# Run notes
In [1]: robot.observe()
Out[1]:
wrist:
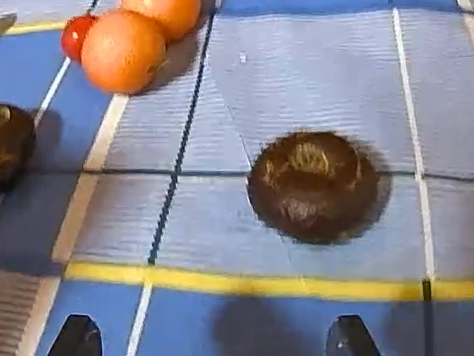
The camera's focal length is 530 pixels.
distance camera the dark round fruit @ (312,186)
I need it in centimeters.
16.7 centimeters.
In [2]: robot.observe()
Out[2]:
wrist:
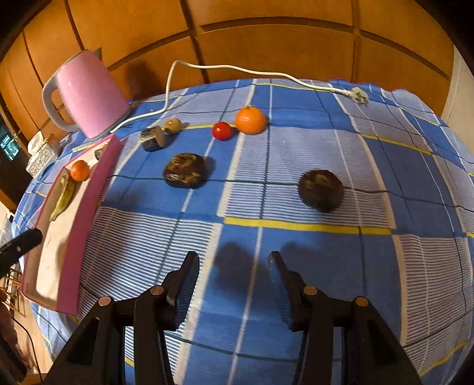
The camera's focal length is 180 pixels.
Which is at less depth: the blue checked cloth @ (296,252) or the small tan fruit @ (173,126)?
The blue checked cloth.
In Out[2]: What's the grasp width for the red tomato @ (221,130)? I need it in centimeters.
2.9 centimeters.
